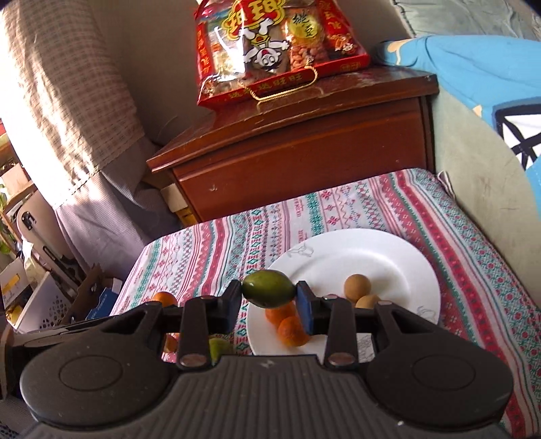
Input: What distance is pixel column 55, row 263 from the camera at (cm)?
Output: Depth: 62.5cm.
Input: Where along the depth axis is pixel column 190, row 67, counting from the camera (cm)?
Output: 64.6cm, roughly.
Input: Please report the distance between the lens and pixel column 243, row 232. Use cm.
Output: Looks like 41.3cm.
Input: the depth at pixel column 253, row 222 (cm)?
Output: That's 41.8cm.
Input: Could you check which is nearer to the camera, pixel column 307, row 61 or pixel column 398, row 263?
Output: Pixel column 398, row 263, it seems.
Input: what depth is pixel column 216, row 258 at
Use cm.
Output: Roughly 38.8cm from the viewpoint.
